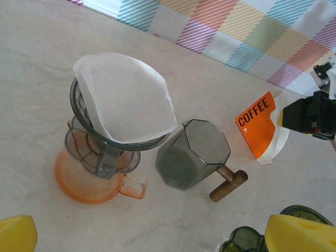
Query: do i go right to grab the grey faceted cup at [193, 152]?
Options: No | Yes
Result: Yes
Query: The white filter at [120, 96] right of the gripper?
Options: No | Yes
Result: No
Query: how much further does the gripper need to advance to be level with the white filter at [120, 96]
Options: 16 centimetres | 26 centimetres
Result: 16 centimetres
